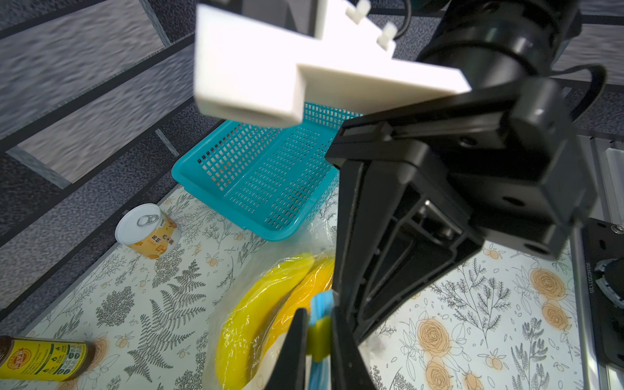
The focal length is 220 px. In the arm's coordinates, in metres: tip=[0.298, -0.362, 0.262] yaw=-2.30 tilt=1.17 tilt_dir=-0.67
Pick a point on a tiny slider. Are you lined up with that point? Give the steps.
Tiny slider: at (320, 333)
Spot straight below the gripper: (315, 317)
Error right in the picture ≈ 0.002 m
Error up in the picture ≈ -0.007 m
Picture right, in the arm's axes = (cos(yaw), sin(yaw)) = (cos(-2.30), sin(-2.30)) = (-0.666, -0.746)
Picture up, in the arm's axes = (-sin(yaw), cos(yaw)) = (0.746, -0.666)
Move = error right × picture right + error up × picture up = 0.002 × (-0.666, -0.746) + (-0.007) × (0.746, -0.666) = (-0.007, 0.003) m
Goal = tip + move = (0.298, -0.362) + (-0.007, 0.003) = (0.291, -0.359) m
Distance to move = √((-0.007)² + 0.003²) = 0.008 m
Lined up (within 0.02 m)? 0.008 < 0.02, so yes
